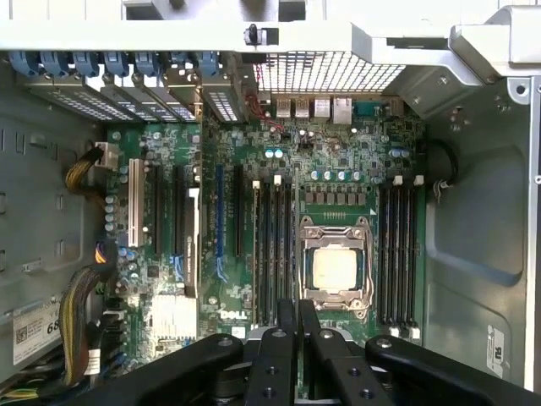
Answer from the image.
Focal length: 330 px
Estimate depth: the point at 260,288.
13.1 inches

Could you work out the distance between the point at 60,146 and the point at 535,151?
13.3 inches

Depth of the point at 401,320 from the viewer?
12.9 inches

what depth is the point at 225,290 at
13.3 inches

Let me know the depth of the point at 310,167.
13.1 inches

